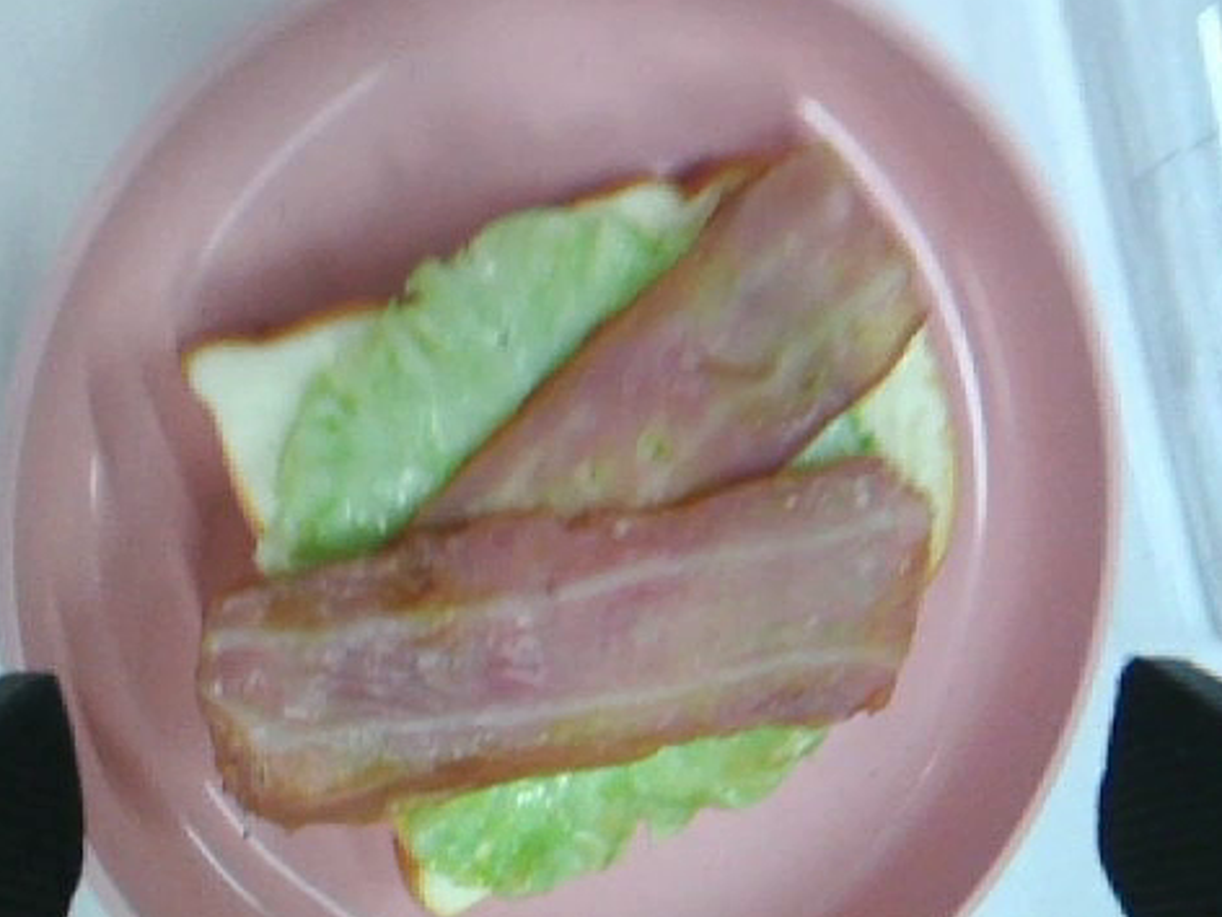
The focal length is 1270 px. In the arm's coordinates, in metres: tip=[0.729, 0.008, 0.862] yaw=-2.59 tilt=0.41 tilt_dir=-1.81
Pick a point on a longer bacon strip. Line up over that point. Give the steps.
Longer bacon strip: at (500, 646)
Where the gripper would land: (404, 562)
Error right in the picture ≈ 0.017 m
Error up in the picture ≈ -0.015 m
Picture right, in the arm's axes = (cos(yaw), sin(yaw)) = (cos(-2.59), sin(-2.59)) = (-0.852, -0.524)
Picture up, in the arm's axes = (-sin(yaw), cos(yaw)) = (0.524, -0.852)
Move = error right × picture right + error up × picture up = 0.017 × (-0.852, -0.524) + (-0.015) × (0.524, -0.852) = (-0.022, 0.004) m
New position = tip + move = (0.729, 0.008) + (-0.022, 0.004) = (0.707, 0.012) m
Distance to move = √((-0.022)² + 0.004²) = 0.022 m
Lined up before the move (within 0.02 m)? 0.022 ≥ 0.02, so no
